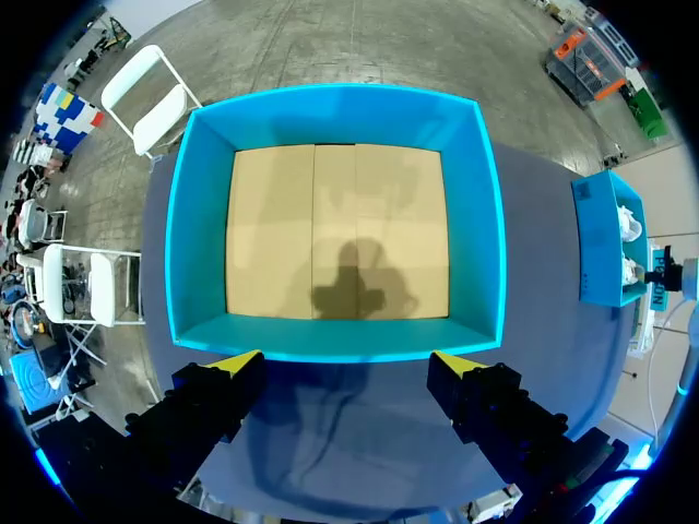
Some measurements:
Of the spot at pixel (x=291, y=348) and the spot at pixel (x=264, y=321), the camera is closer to the spot at pixel (x=291, y=348).
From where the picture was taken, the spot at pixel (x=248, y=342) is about 22.4 cm away.
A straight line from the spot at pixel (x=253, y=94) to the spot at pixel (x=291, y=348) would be 29.9 cm long.
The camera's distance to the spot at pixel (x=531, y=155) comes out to 34.5 cm.
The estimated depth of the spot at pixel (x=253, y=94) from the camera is 20.6 cm.
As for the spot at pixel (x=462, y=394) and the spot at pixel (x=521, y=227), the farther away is the spot at pixel (x=521, y=227).
